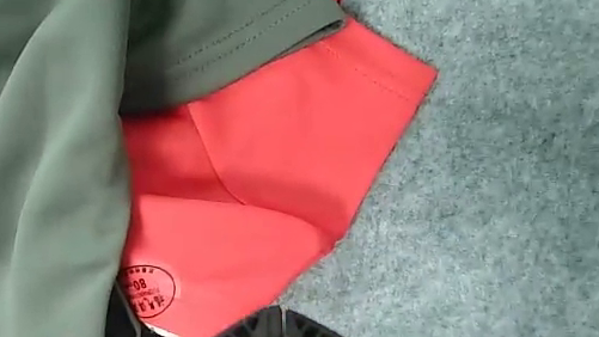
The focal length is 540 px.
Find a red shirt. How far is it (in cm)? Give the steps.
Location: (269, 170)
Endpoints: (122, 257), (432, 68)
Size in pixels = √((432 - 122)² + (257 - 68)²) = 363 px
True size ≈ 15.2 cm
Depth = focal length · true size / size in pixels = 540 · 15.2 / 363 = 22.6 cm
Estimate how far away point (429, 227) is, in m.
0.248
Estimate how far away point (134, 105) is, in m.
0.221
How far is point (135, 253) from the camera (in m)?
0.205
